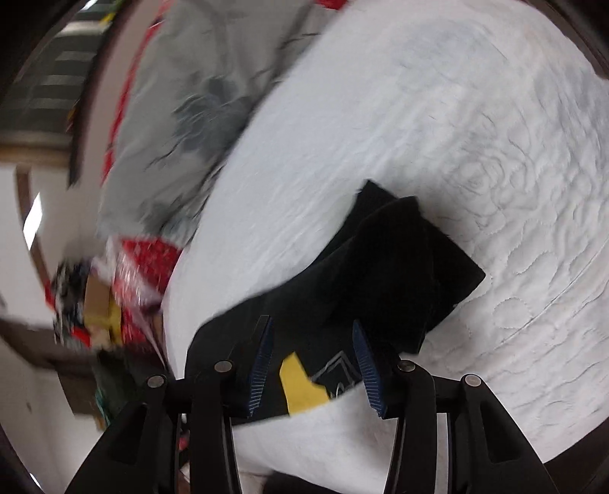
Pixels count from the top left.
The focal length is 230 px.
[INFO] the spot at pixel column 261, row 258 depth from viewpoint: 25.8 centimeters
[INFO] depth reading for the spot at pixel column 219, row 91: 27.9 centimeters
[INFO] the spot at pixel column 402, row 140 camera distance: 14.8 centimeters
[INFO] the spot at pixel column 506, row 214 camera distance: 9.8 centimeters
